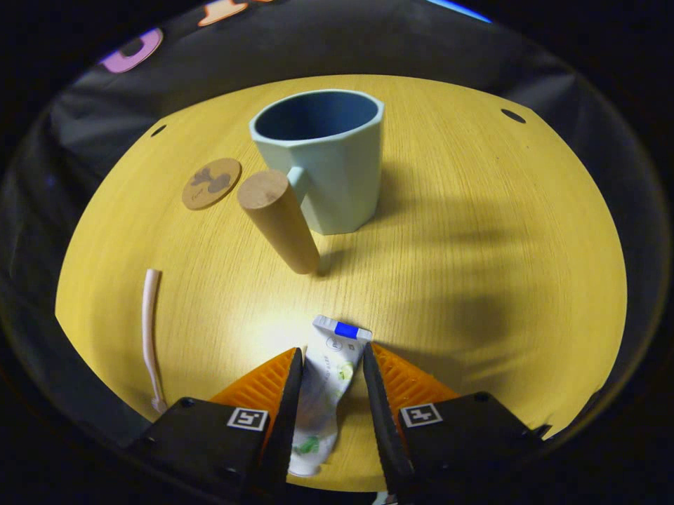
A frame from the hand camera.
| the surface at (249,104) camera depth | 31.7 centimetres |
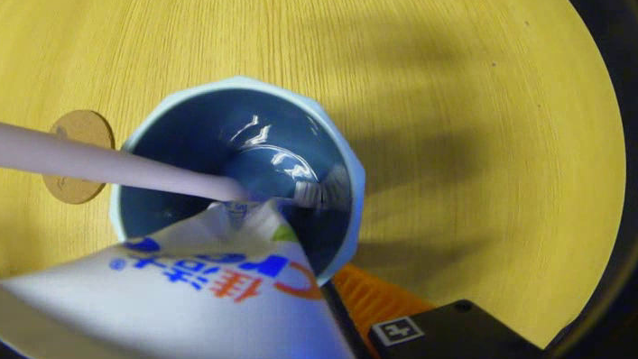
| the surface at (454,207) camera depth | 18.1 centimetres |
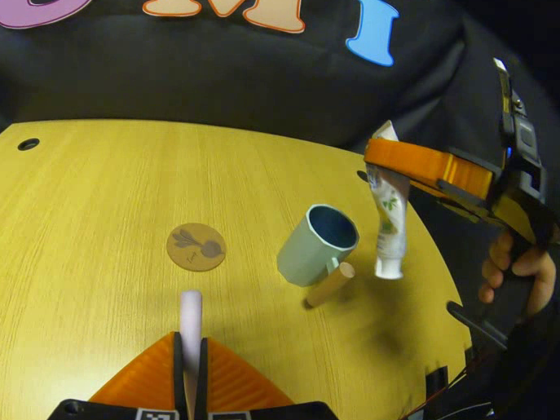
| the surface at (341,387) camera depth | 25.0 centimetres |
